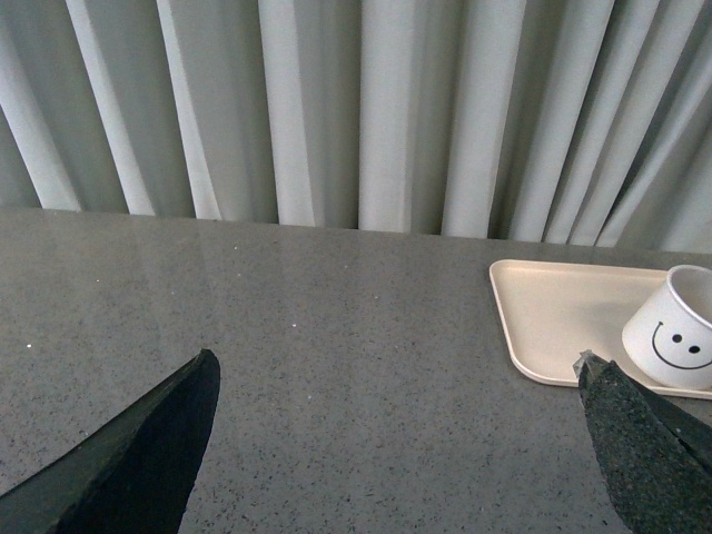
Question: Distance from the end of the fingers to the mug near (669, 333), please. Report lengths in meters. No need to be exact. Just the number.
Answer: 0.41

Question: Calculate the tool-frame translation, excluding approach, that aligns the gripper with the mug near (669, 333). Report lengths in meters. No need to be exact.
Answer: 0.28 right, 0.18 down

